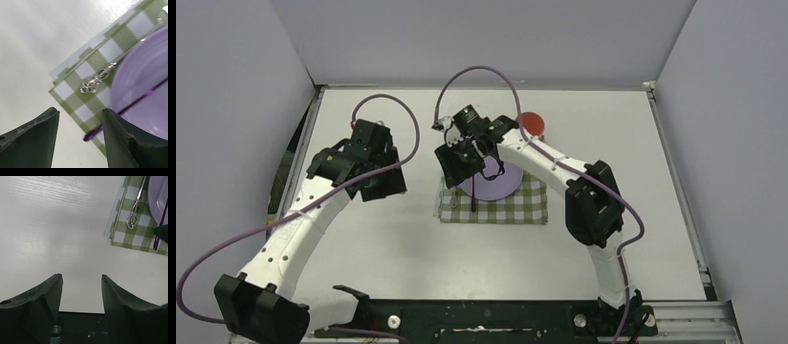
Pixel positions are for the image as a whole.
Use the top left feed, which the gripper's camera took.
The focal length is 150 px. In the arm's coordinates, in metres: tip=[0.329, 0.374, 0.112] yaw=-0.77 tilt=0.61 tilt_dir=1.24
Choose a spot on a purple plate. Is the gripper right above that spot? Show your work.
Purple plate: pixel (162, 97)
Going straight down, the gripper lands at: (98, 84)
Error right in the picture ≈ 0.090 m
Error up in the picture ≈ -0.008 m
Picture right, in the arm's axes = (cos(yaw), sin(yaw)) = (cos(-0.77), sin(-0.77)) = (0.718, -0.696)
Picture up, in the arm's axes = (-sin(yaw), cos(yaw)) = (0.696, 0.718)
Move = error right × picture right + error up × picture up = 0.090 × (0.718, -0.696) + (-0.008) × (0.696, 0.718) = (0.059, -0.068) m
Target = tip + move = (0.329, 0.374) + (0.059, -0.068) = (0.388, 0.306) m
Length of the move = √(0.059² + (-0.068)²) = 0.090 m
Lined up (within 0.02 m)? 0.090 ≥ 0.02, so no
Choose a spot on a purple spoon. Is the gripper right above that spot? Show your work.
Purple spoon: pixel (146, 93)
Going straight down, the gripper lands at: (98, 84)
Error right in the picture ≈ 0.068 m
Error up in the picture ≈ -0.004 m
Picture right, in the arm's axes = (cos(yaw), sin(yaw)) = (cos(-0.77), sin(-0.77)) = (0.718, -0.696)
Picture up, in the arm's axes = (-sin(yaw), cos(yaw)) = (0.696, 0.718)
Move = error right × picture right + error up × picture up = 0.068 × (0.718, -0.696) + (-0.004) × (0.696, 0.718) = (0.046, -0.050) m
Target = tip + move = (0.329, 0.374) + (0.046, -0.050) = (0.375, 0.324) m
Length of the move = √(0.046² + (-0.050)²) = 0.068 m
Lined up (within 0.02 m)? 0.068 ≥ 0.02, so no
